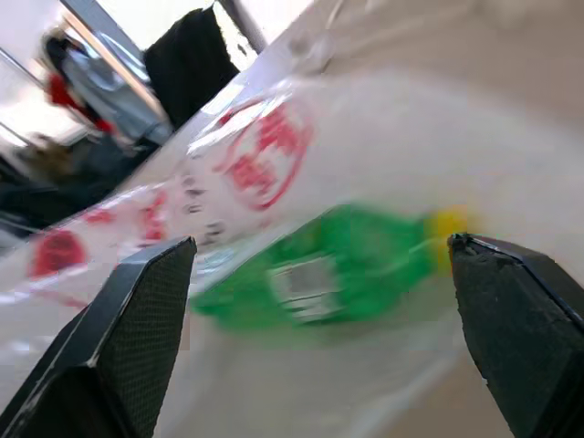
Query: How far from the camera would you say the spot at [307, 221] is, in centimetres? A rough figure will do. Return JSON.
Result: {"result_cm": 15}
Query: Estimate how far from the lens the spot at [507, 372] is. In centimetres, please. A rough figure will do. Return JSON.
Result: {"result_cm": 7}
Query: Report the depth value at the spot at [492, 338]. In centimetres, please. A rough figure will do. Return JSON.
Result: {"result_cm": 8}
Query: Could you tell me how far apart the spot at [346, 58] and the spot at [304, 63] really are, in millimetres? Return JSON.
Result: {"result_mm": 63}
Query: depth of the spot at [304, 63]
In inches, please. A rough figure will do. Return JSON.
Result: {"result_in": 16}
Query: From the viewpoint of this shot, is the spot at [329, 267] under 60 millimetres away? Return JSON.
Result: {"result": false}
